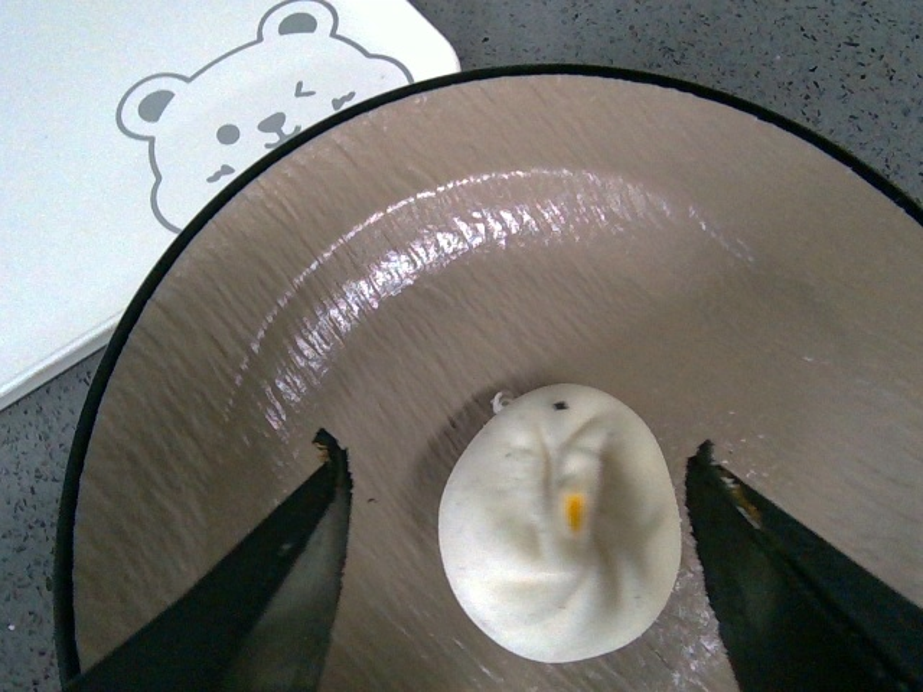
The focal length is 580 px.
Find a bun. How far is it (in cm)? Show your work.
Pixel: (561, 524)
Edges: (520, 396), (594, 656)
Size in the image = √((594 - 520)² + (656 - 396)²) = 270 px
True size ≈ 5.9 cm
Distance from the camera = focal length · true size / size in the image = 580 · 5.9 / 270 = 12.7 cm
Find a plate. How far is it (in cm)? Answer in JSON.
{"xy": [577, 245], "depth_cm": 16.8}
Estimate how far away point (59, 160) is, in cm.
23.7
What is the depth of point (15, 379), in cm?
18.8
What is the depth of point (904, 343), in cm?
14.1
